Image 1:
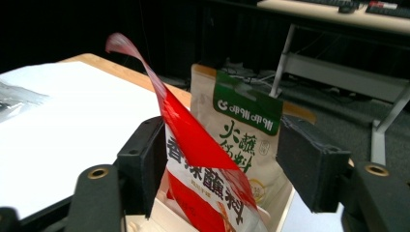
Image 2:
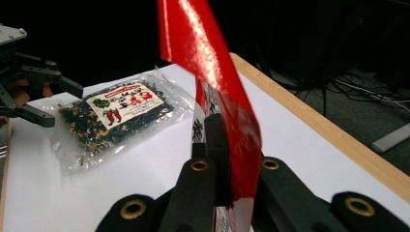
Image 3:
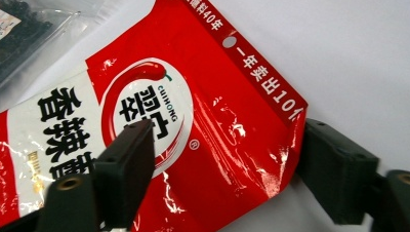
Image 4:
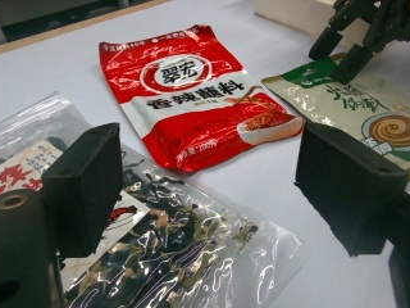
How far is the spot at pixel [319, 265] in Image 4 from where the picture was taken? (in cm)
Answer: It's roughly 19 centimeters from the lens.
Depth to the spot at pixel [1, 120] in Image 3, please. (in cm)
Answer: Its depth is about 15 centimeters.
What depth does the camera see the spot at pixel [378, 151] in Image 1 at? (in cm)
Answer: About 129 centimeters.
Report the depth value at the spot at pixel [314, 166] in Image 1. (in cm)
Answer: The depth is 7 centimeters.
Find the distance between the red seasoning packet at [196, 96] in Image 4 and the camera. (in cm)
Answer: Maybe 30 centimeters.
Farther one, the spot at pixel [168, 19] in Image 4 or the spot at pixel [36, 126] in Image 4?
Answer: The spot at pixel [168, 19] in Image 4, it's more distant.
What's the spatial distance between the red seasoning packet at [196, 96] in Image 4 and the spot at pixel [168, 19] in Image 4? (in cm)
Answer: I'd say 23 centimeters.
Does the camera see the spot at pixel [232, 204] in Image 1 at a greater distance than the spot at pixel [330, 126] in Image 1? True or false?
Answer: False
